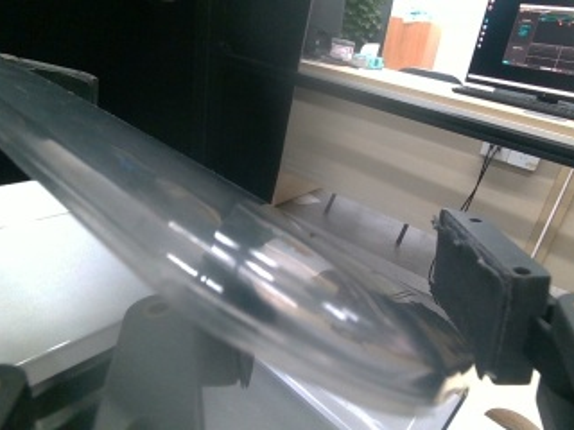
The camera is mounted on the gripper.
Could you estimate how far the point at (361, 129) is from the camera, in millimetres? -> 1475
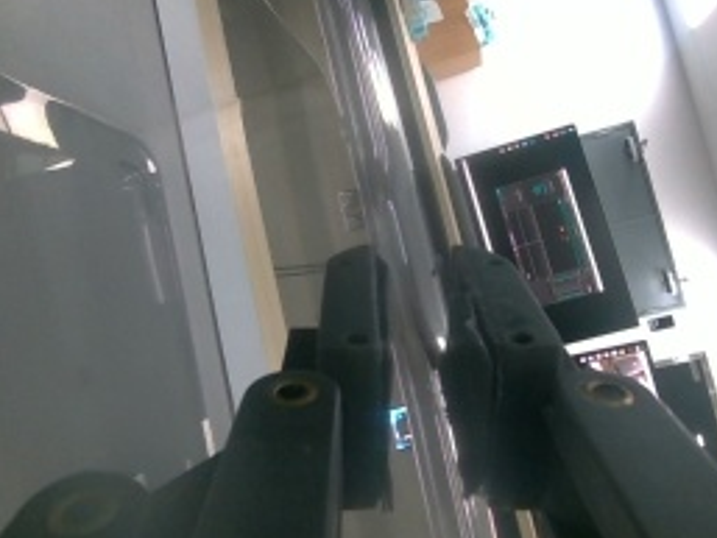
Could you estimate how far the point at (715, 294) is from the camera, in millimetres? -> 3727
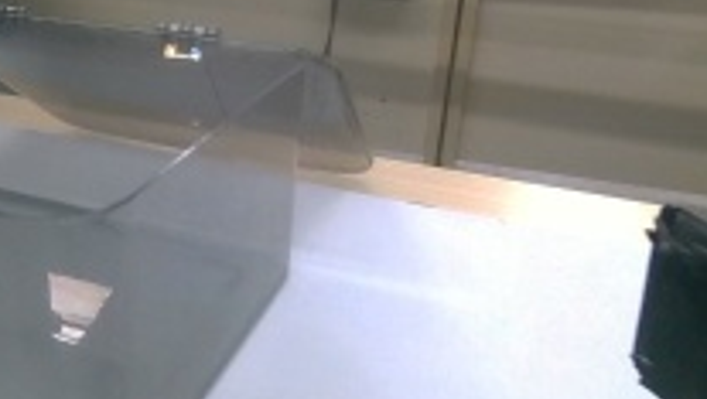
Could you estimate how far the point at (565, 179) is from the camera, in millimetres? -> 1566
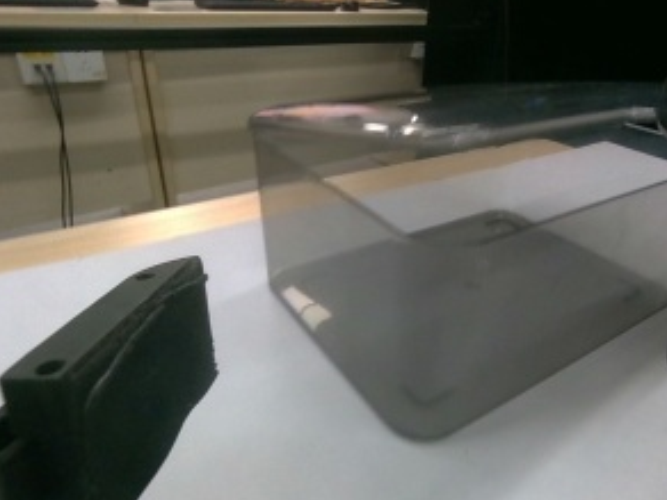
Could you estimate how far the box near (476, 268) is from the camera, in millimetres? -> 171
